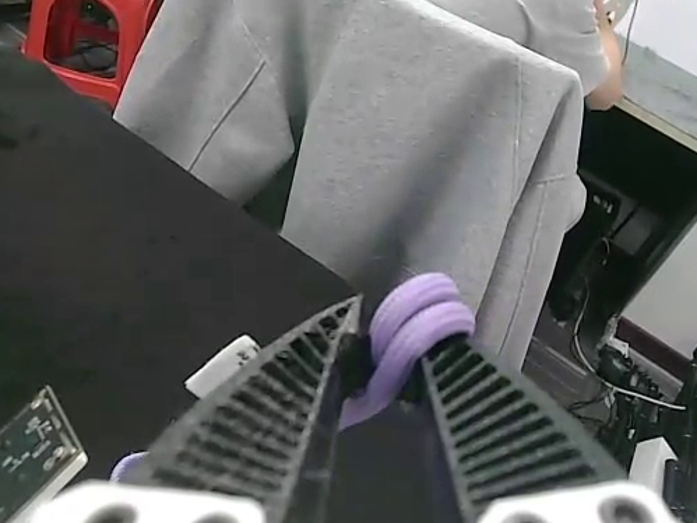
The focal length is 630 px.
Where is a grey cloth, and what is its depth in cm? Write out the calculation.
Pixel: (429, 132)
Opposite edges: (157, 19), (562, 234)
Apparent size = √((562 − 157)² + (234 − 19)²) = 459 px
True size ≈ 58.0 cm
Distance = focal length × true size / apparent size = 630 × 58.0 / 459 = 79.6 cm
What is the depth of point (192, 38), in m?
0.796
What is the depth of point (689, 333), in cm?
201.1
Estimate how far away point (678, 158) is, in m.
1.879
